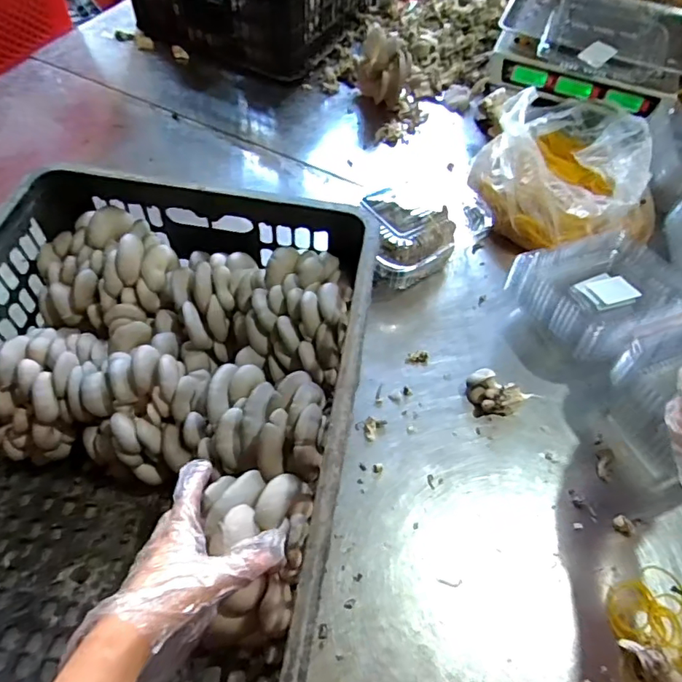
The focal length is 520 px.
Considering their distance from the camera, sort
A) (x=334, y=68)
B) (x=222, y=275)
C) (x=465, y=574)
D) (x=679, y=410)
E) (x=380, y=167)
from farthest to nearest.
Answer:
(x=334, y=68) > (x=380, y=167) > (x=222, y=275) > (x=465, y=574) > (x=679, y=410)

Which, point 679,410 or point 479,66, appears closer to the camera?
point 679,410

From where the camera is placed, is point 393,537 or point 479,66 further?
point 479,66

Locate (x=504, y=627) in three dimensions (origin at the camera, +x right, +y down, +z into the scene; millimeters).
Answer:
(155, 273, 492)

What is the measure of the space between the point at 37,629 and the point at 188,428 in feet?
0.717

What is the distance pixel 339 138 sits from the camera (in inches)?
35.45

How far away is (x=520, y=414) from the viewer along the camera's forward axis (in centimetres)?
61.6

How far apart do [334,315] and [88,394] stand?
0.832 feet

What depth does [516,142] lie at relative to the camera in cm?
77.3

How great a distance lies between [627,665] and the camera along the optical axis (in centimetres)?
47.2

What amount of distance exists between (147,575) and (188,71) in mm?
933

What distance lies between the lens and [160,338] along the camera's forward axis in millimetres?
544

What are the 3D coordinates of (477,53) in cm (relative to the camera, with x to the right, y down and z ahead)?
(26.3, -55.5, 101.8)

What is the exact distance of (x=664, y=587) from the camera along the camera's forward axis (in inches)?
20.32

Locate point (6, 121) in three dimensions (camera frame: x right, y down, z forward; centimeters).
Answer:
(-54.5, -35.8, 85.9)

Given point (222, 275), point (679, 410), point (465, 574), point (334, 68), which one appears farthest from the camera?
point (334, 68)

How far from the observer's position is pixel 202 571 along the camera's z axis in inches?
14.86

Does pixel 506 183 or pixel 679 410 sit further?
pixel 506 183

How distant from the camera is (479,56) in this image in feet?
3.314

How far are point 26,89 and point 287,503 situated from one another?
35.27 inches

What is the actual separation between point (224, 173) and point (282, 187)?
0.095 metres

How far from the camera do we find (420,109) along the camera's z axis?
92.9 cm

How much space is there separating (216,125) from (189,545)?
73.2 cm
